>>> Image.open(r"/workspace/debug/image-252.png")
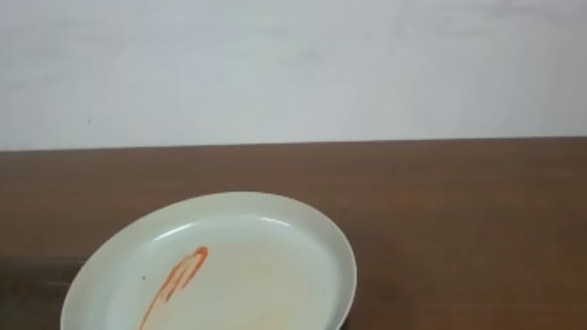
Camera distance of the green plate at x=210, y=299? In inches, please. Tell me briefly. 15.0 inches or so.
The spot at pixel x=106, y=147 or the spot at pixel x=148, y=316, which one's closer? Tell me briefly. It's the spot at pixel x=148, y=316.
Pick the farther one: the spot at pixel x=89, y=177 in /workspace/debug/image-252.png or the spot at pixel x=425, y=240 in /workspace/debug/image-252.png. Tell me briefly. That would be the spot at pixel x=89, y=177 in /workspace/debug/image-252.png.
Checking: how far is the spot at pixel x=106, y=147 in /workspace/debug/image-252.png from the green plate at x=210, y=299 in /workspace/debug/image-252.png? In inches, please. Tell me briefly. Straight line: 13.9 inches.
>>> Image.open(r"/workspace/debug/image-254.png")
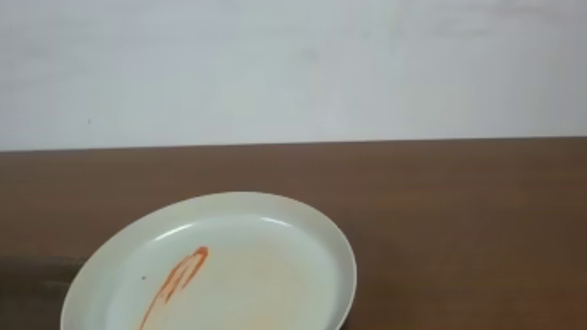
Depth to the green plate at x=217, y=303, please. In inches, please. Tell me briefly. Close to 14.9 inches.
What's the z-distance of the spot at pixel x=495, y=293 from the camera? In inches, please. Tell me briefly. That's 14.5 inches.
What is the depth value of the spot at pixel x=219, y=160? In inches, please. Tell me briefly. It's 24.1 inches away.
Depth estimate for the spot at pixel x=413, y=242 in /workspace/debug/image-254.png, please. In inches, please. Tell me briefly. It's about 17.0 inches away.
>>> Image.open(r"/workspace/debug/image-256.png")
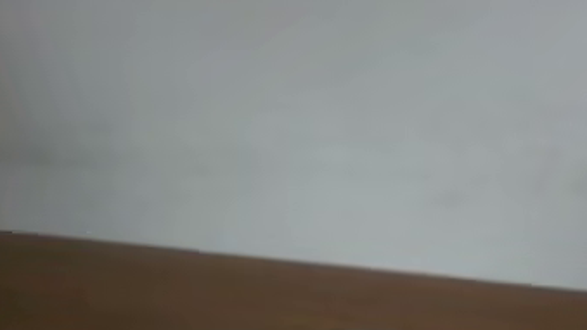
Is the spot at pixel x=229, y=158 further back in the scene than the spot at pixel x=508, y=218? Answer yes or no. Yes
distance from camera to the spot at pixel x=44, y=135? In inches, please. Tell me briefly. Looks like 31.2 inches.
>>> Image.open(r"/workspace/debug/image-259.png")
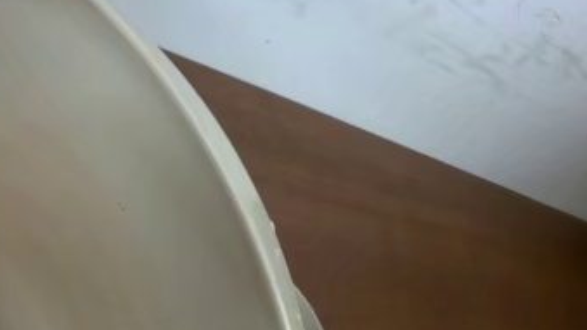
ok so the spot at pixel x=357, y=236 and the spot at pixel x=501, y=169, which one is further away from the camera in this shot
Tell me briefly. The spot at pixel x=501, y=169 is more distant.
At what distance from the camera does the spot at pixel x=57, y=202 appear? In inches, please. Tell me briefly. The camera is 4.5 inches from the spot at pixel x=57, y=202.
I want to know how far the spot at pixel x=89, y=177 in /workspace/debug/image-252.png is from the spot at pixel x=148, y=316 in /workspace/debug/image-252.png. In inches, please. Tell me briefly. It comes to 10.9 inches.
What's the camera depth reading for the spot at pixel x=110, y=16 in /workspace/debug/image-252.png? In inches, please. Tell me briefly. I'd say 23.7 inches.
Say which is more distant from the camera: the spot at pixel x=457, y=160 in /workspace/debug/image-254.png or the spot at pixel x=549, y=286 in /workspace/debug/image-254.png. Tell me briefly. The spot at pixel x=457, y=160 in /workspace/debug/image-254.png.
